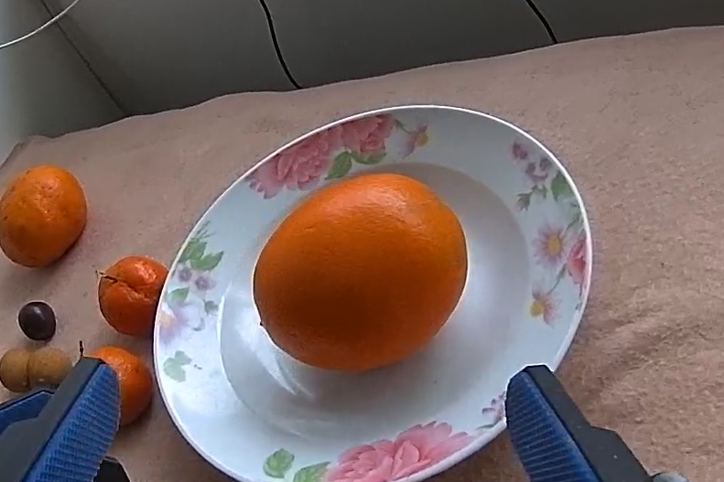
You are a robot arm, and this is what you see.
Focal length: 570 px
Does the large orange at <362, 270> measure under 4.2 cm across?
no
Using the large orange at <362, 270> as the anchor, which vertical direction in the image is the plate at <297, 431>? Answer up or down.
down
